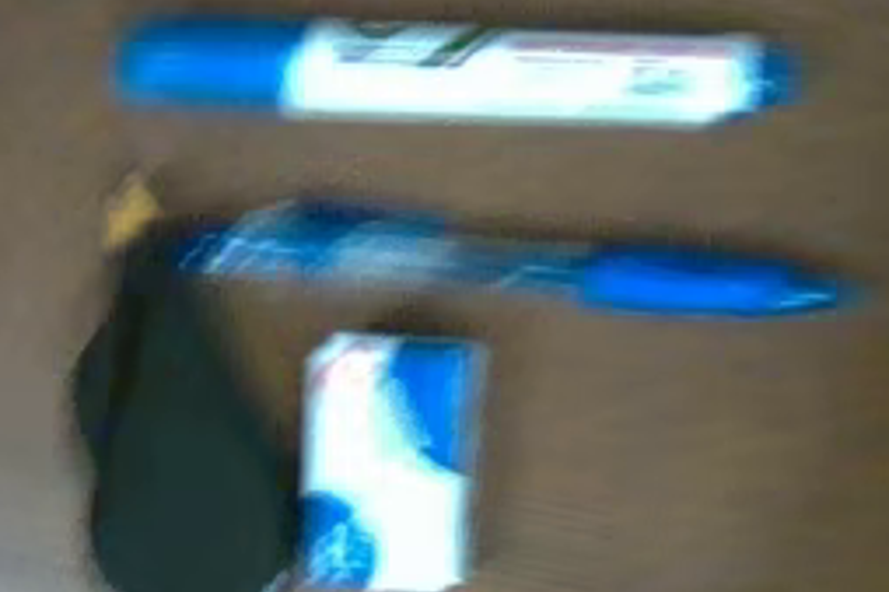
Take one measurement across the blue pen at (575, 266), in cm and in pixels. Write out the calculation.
True size ≈ 14.3 cm
Opposite edges: (199, 233), (844, 290)
Size in the image = √((844 − 199)² + (290 − 233)²) = 648 px
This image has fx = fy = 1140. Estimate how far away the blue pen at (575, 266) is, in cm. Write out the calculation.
Distance = focal length × true size ÷ size in the image = 1140 × 14.3 ÷ 648 = 25.2 cm
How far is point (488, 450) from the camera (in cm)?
25.6
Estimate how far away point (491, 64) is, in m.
0.238
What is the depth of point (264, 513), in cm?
24.2
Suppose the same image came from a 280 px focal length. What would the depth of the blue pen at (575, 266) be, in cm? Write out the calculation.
Distance = focal length × true size ÷ size in the image = 280 × 14.3 ÷ 648 = 6.2 cm
